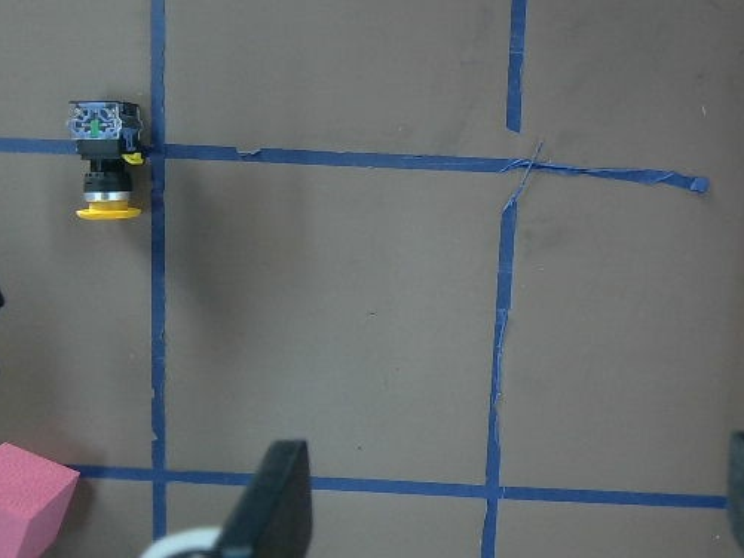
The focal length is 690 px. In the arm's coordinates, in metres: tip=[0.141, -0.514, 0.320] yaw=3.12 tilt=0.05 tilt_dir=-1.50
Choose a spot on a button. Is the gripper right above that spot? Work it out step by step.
Button: at (103, 158)
Where the gripper would land: (487, 263)
Gap right in the image: about -0.246 m
Gap up in the image: about 0.079 m
Image right, in the arm's axes = (cos(yaw), sin(yaw)) = (cos(3.12), sin(3.12)) = (-1.000, 0.022)
Image up, in the arm's axes = (-sin(yaw), cos(yaw)) = (-0.022, -1.000)
Move = gap right * image right + gap up * image up = -0.246 * (-1.000, 0.022) + 0.079 * (-0.022, -1.000) = (0.244, -0.084) m
Target = tip + move = (0.141, -0.514) + (0.244, -0.084) = (0.385, -0.598) m
Distance to move = sqrt(0.244^2 + (-0.084)^2) = 0.258 m
Lined up (within 0.02 m)? 0.258 >= 0.02, so no
